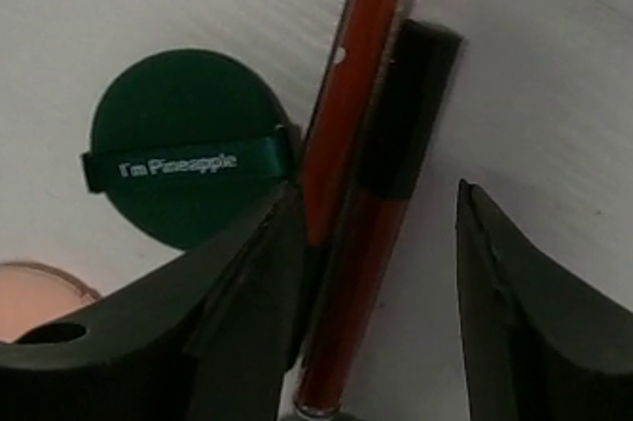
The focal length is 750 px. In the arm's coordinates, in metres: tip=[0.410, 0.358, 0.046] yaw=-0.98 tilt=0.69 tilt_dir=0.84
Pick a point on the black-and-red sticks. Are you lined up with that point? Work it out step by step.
Black-and-red sticks: pixel (355, 101)
Going straight down, the gripper lands at: (396, 177)
Error right in the picture ≈ -0.009 m
Error up in the picture ≈ 0.017 m
Picture right, in the arm's axes = (cos(yaw), sin(yaw)) = (cos(-0.98), sin(-0.98)) = (0.557, -0.830)
Picture up, in the arm's axes = (-sin(yaw), cos(yaw)) = (0.830, 0.557)
Move = error right × picture right + error up × picture up = -0.009 × (0.557, -0.830) + 0.017 × (0.830, 0.557) = (0.009, 0.017) m
Goal = tip + move = (0.410, 0.358) + (0.009, 0.017) = (0.419, 0.375) m
Length of the move = √(0.009² + 0.017²) = 0.019 m
Lined up (within 0.02 m)? 0.019 < 0.02, so yes
